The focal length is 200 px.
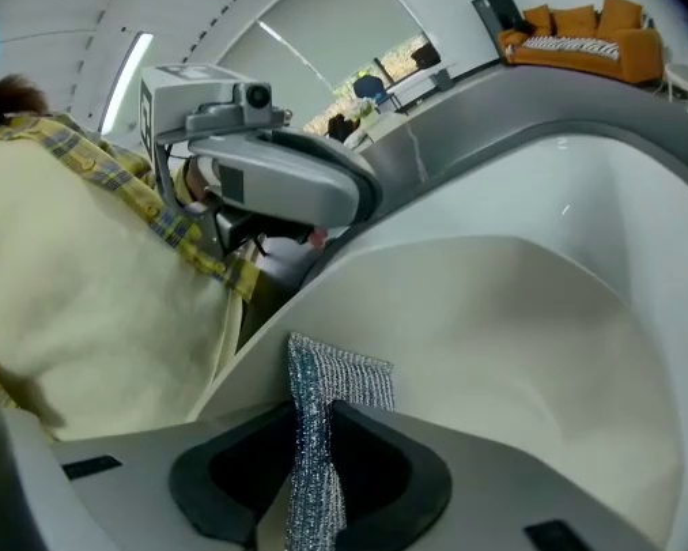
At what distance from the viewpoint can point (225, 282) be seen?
0.725 ft

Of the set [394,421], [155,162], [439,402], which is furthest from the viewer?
[439,402]

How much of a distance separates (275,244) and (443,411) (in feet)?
0.910

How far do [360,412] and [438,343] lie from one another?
9.1 cm

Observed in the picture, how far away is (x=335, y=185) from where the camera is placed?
0.083 metres

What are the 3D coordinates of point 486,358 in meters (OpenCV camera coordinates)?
(0.114, 0.062, 0.141)

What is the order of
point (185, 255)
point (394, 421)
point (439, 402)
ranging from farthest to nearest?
point (185, 255) → point (439, 402) → point (394, 421)

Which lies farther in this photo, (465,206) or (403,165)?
(403,165)

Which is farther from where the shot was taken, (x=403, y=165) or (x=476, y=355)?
(x=403, y=165)

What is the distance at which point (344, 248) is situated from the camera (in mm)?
180

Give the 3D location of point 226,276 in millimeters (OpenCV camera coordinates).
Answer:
(-138, -1, 219)

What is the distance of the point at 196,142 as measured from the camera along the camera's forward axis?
0.300ft

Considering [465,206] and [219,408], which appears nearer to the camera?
[219,408]

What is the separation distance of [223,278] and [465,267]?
239mm

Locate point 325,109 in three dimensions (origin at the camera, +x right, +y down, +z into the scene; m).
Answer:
(-0.199, -2.464, 2.669)

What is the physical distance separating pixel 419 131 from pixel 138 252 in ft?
1.121

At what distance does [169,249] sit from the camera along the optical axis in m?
0.176

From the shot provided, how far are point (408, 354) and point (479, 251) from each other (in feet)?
0.291

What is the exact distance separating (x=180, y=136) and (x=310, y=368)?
0.154 m

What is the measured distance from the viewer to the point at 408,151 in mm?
211

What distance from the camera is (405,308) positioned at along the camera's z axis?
139 mm

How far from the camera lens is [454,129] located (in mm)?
183

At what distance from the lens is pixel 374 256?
12.6 cm
